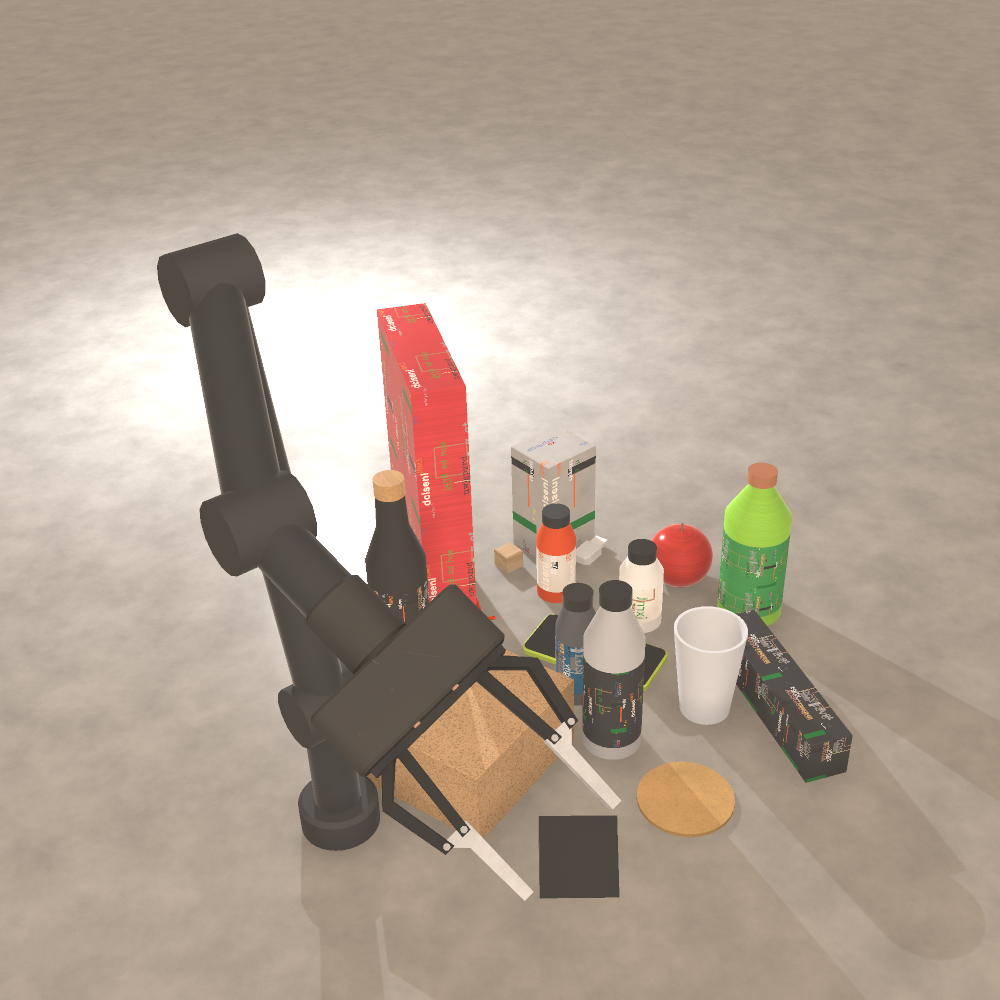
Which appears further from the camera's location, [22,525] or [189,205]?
[189,205]

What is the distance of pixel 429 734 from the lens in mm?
1121

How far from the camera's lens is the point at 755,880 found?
1076 millimetres

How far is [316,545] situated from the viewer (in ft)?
2.738

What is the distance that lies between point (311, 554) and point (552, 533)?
56.0 centimetres

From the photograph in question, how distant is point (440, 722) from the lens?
113.4 cm

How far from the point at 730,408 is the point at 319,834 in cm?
91.0

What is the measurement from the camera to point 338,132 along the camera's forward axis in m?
2.858

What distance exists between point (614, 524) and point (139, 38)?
110.00 inches

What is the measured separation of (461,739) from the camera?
3.658ft

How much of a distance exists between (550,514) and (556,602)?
109 millimetres

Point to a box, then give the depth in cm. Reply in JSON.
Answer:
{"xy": [791, 705], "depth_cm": 118.4}

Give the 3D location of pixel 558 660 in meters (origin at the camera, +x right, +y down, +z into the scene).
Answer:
(0.058, 0.158, 1.245)

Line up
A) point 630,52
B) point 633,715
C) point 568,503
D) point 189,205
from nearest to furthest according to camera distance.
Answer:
point 633,715
point 568,503
point 189,205
point 630,52

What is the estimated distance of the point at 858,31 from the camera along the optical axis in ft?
11.457

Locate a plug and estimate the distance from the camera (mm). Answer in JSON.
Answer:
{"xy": [590, 550], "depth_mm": 1460}

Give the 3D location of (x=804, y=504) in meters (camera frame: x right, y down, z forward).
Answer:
(0.374, 0.006, 1.551)

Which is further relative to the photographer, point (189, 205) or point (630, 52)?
point (630, 52)

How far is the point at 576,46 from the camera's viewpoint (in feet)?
11.291
